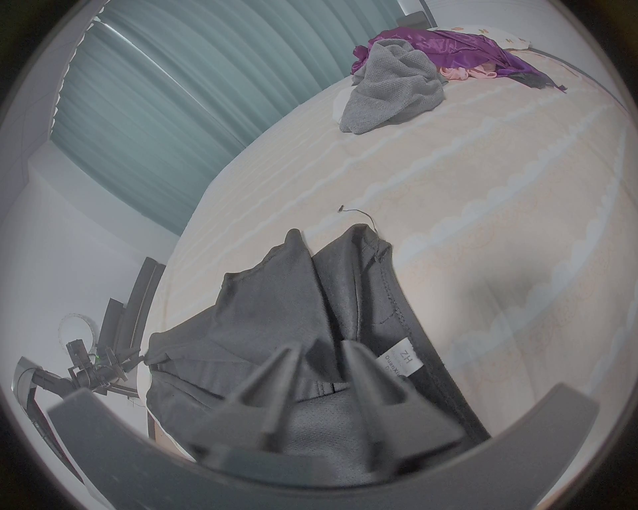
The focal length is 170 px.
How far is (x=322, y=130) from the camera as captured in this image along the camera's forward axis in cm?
33.9

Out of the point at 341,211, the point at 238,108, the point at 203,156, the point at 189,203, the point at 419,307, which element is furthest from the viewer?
the point at 189,203

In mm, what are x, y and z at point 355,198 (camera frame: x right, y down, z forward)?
(39, -61, 179)

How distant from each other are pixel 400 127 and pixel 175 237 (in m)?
2.908

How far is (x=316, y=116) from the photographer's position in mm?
444

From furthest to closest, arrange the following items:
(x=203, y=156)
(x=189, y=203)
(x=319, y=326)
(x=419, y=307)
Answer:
(x=189, y=203), (x=203, y=156), (x=319, y=326), (x=419, y=307)

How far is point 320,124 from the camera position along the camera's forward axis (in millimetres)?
378

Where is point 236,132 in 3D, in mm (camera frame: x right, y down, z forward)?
(-667, -1003, 1149)

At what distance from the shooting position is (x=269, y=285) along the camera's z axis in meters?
0.180

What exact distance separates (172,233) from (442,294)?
2958 millimetres

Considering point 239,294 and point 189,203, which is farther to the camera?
point 189,203

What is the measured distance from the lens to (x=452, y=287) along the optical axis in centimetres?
9.3

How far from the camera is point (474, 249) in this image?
3.66 inches

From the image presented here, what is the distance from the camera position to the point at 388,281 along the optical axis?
0.116 meters

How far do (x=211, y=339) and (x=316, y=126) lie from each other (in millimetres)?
498

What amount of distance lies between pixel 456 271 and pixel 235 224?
36.4 cm

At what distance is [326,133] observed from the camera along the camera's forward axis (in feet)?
1.041

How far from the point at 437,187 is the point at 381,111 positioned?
6.80 inches

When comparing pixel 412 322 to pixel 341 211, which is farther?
pixel 341 211

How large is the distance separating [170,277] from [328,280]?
69.3cm

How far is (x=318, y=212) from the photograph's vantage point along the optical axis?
201 mm

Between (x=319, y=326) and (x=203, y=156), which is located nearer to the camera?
(x=319, y=326)

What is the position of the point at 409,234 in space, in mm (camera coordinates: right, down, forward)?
(72, -16, 126)
